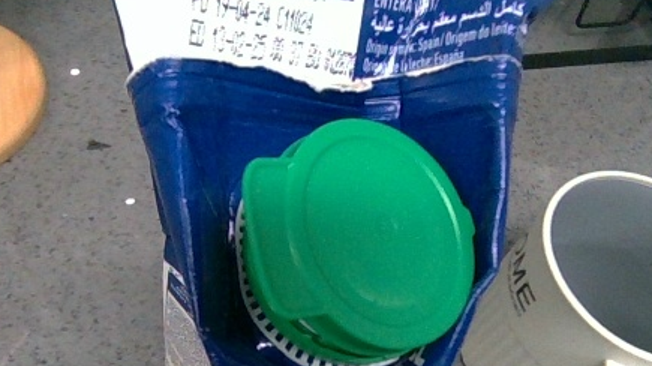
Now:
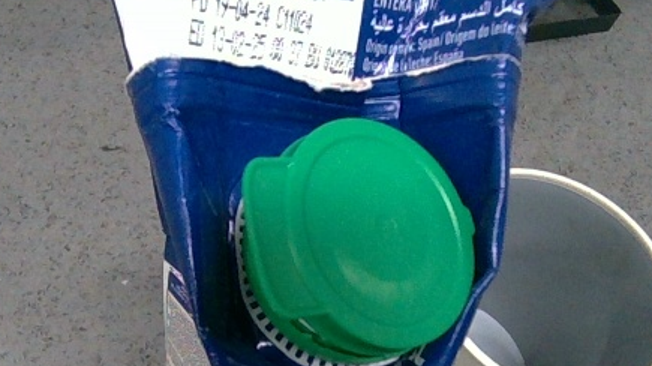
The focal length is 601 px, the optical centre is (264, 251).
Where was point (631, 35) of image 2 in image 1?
out of view
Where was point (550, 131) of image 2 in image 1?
[626, 146]
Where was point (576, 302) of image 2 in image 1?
out of view
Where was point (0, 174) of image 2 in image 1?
[136, 146]
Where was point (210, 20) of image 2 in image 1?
moved
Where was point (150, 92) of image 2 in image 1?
on the gripper
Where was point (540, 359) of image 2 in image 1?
hidden
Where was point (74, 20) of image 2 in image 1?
hidden
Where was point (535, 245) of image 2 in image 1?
[625, 240]
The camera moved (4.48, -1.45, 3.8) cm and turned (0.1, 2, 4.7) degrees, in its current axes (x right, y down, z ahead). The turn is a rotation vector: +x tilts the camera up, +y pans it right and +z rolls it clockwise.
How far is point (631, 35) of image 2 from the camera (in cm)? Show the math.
In image 1: out of view, so can't triangulate
Depth by eye ≈ 41.4 cm
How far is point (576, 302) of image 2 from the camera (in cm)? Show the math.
In image 1: out of view, so can't triangulate
Depth by eye ≈ 22.7 cm
